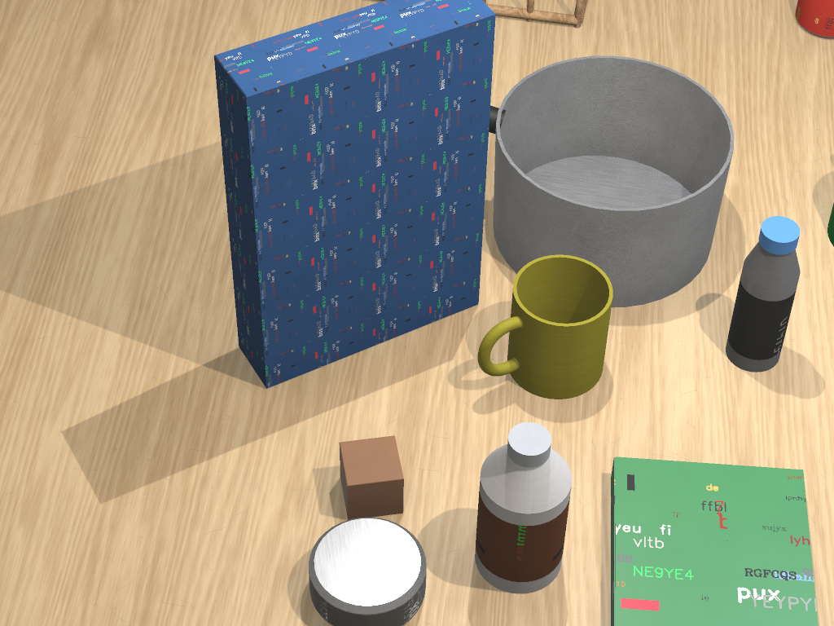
So how far away from us is the pot near <612, 161> in this picture in metres?
1.61
So how far away from us is the bottle near <765, 297> in this picture in metres?
1.38
So how far away from us is the spot at <496, 508> in this picture in metres?
1.22
So how far away from us is the spot at <639, 488> in this picture in metres?
1.32
So how far away from us is the spot at <640, 395> in this picture in metres?
1.42
So how far away from us is the can near <367, 574> in this picture in metres?
1.25
What's the spatial distance between the can near <367, 574> and the spot at <496, 508> in metres?
0.11
